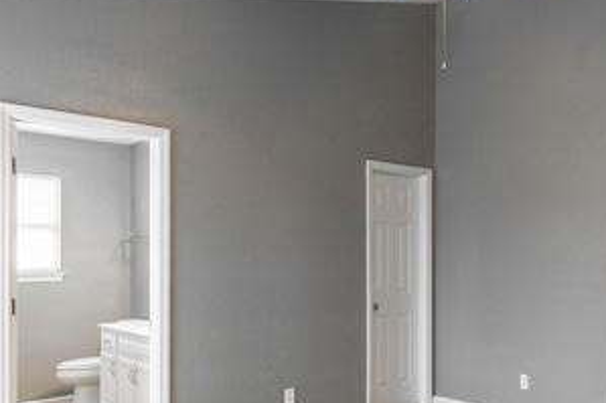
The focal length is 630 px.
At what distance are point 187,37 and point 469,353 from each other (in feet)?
10.3

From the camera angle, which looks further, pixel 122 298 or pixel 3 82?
pixel 122 298

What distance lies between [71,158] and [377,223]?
2.90m

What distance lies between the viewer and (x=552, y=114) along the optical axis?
4463mm

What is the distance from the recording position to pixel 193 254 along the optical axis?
4.06m

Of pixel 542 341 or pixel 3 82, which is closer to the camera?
pixel 3 82

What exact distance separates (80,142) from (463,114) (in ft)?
11.4

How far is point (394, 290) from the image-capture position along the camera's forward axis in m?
5.15

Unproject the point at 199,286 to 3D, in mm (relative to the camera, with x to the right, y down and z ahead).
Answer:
(-604, 535, 4070)

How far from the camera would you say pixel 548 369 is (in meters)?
4.33

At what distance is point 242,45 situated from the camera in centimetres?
433

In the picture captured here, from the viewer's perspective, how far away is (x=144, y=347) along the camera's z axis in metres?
4.55

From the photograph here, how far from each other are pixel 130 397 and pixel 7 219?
1899 mm

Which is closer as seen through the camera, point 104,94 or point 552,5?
point 104,94

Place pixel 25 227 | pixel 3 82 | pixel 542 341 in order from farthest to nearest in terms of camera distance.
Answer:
pixel 25 227
pixel 542 341
pixel 3 82

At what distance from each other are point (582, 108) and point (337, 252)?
6.82 feet

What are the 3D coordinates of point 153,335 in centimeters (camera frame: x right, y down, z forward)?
(-84, 80, 391)

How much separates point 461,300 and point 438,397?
89cm

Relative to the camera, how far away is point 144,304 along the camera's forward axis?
20.3 ft

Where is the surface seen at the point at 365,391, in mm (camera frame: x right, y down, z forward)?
(493, 1472, 4760)

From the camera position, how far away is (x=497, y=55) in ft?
16.1

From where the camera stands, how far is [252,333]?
13.9ft

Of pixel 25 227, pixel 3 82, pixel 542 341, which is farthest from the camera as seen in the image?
pixel 25 227
